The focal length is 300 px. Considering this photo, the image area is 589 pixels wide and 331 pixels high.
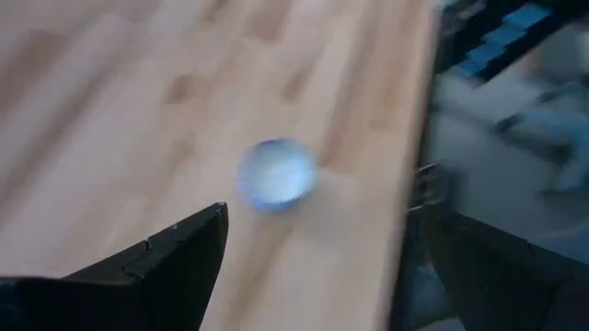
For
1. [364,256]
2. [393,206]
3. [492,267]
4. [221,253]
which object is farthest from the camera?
[393,206]

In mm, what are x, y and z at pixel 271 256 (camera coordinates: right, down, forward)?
(-22, 78, 264)

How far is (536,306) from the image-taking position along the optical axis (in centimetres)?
6.0

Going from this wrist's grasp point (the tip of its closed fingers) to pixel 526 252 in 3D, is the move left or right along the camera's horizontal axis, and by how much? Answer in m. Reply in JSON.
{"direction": "right", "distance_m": 0.043}

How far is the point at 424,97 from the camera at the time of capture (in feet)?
1.210

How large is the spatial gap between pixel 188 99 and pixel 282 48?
12.5 cm

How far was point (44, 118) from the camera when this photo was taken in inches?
10.27

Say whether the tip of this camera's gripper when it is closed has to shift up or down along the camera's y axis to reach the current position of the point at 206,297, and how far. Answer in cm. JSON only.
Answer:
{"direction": "down", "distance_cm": 2.0}

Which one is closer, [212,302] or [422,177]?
[212,302]

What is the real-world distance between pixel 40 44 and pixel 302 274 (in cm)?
32.8

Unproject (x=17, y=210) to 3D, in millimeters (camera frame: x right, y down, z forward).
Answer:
(-221, 33, 233)

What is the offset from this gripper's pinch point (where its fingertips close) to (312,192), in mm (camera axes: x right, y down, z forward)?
(6, 5, 183)

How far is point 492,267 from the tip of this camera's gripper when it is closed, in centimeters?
5.4

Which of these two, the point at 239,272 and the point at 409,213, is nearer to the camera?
the point at 239,272

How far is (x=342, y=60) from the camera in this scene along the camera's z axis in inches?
14.16

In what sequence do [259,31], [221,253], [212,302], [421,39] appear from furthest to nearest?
[421,39]
[259,31]
[212,302]
[221,253]

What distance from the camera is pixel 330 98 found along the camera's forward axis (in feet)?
1.102

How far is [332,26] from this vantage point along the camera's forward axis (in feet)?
1.232

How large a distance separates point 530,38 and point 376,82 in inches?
16.12

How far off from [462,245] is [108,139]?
0.946 feet

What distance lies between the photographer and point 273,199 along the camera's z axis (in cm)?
25.0

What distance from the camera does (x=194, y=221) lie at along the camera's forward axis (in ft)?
0.283

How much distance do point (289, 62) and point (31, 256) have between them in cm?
29.4

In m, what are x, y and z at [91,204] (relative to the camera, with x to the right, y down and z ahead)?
(-0.171, 0.030, 0.246)

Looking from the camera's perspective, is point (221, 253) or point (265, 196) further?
point (265, 196)

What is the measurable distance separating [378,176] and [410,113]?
9.8 centimetres

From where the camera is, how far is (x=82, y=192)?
248mm
